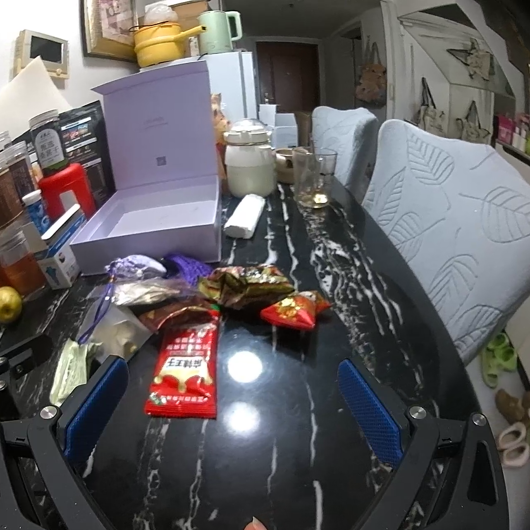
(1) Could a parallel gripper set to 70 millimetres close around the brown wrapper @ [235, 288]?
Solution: yes
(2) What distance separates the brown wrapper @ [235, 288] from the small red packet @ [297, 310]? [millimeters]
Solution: 65 millimetres
